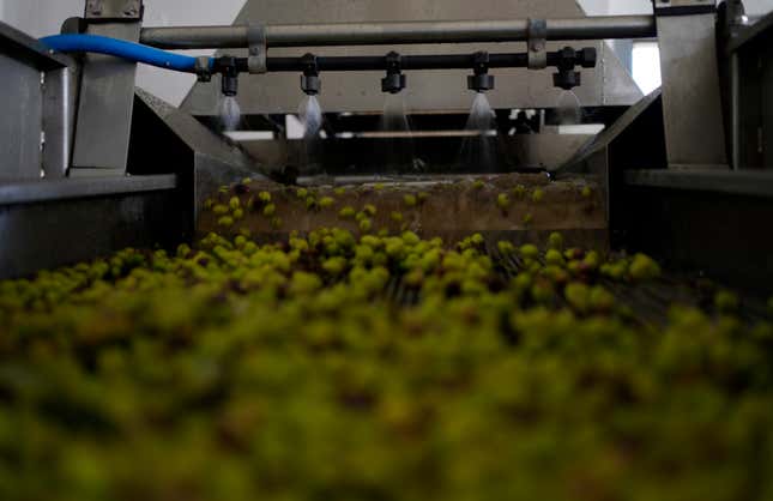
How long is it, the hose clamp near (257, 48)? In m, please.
0.08 metres
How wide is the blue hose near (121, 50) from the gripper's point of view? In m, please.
0.03 metres
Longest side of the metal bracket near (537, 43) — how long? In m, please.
0.08 metres
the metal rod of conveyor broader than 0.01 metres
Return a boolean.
true
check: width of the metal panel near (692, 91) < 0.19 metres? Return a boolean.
true
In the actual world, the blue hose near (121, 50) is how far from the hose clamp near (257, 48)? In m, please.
0.21 metres
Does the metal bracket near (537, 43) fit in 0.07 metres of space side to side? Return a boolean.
true
